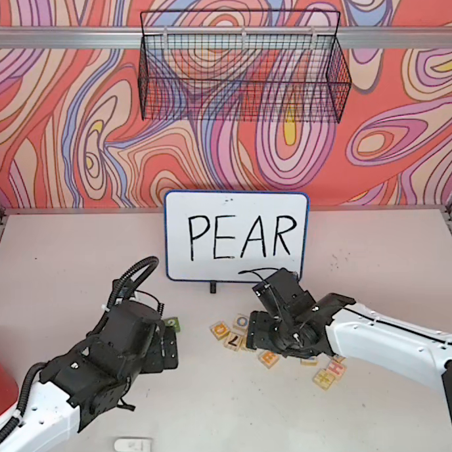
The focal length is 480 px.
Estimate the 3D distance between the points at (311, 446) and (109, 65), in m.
0.83
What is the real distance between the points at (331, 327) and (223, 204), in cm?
42.6
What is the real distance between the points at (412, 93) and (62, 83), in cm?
74.3
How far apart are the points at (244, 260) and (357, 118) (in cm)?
40.5
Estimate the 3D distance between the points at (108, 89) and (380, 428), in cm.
86.1
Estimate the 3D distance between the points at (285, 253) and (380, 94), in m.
0.40
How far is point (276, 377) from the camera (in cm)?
94.0
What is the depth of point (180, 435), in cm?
87.0
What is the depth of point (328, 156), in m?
1.16
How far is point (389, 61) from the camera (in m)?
0.98
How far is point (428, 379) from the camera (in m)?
0.53
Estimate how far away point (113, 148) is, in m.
1.13
